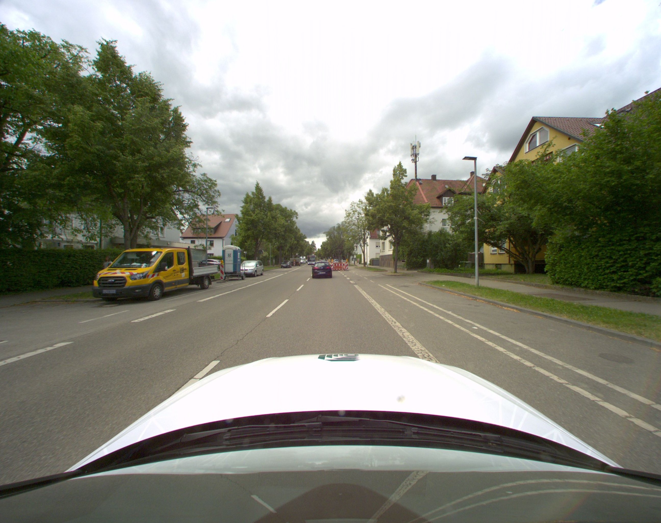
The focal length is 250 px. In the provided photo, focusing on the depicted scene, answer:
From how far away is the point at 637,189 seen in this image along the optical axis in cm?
820

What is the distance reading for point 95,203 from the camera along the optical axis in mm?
15146

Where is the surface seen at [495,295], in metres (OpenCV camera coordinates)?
(6.00, 1.30, 9.26)

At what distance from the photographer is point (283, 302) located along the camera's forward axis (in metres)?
9.04

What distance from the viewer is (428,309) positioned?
7.53m

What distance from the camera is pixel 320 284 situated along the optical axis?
1610 cm

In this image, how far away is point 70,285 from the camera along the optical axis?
45.2 ft

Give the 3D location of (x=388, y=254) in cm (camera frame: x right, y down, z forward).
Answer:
(857, -89, 3987)

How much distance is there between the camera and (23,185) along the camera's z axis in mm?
9946

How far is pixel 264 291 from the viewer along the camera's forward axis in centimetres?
1263

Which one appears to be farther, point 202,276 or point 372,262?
point 372,262

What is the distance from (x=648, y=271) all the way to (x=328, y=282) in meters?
13.6

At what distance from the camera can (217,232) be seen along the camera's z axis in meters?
55.6

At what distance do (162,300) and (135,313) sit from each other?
8.12 feet

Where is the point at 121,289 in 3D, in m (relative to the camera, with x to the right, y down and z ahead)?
(-7.68, 1.06, 8.90)

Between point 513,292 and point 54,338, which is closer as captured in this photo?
point 54,338

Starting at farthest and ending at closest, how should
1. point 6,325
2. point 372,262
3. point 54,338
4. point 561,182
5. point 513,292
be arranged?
point 372,262, point 513,292, point 561,182, point 6,325, point 54,338

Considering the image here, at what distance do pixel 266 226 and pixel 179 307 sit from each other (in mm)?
26626

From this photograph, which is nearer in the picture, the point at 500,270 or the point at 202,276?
the point at 202,276

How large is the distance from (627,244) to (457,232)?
10.7 m

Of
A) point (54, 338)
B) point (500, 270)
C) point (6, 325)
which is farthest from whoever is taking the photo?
point (500, 270)

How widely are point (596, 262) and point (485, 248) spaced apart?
17.8 metres

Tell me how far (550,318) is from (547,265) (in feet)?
20.9
